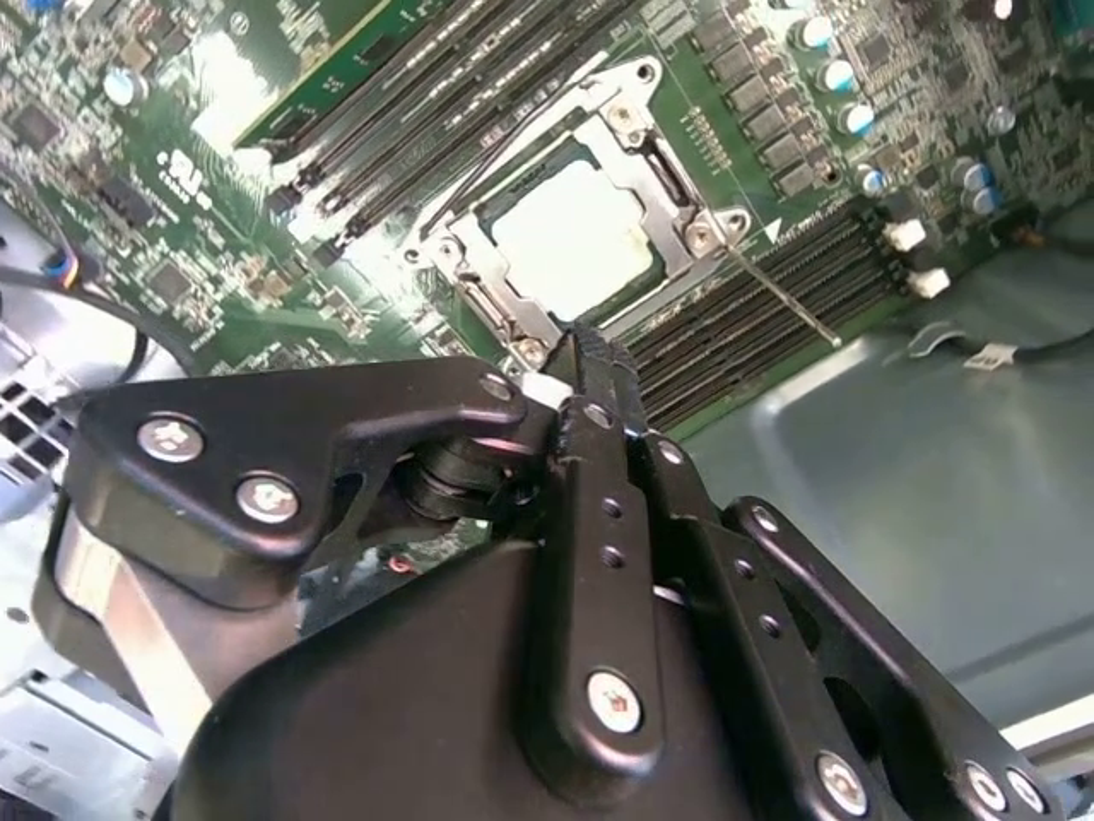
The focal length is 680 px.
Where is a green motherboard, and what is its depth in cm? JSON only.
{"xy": [248, 158], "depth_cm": 19.6}
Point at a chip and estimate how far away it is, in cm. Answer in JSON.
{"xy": [36, 129], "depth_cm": 21.1}
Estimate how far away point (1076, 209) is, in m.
0.220
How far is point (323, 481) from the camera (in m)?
0.075
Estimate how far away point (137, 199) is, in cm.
22.1
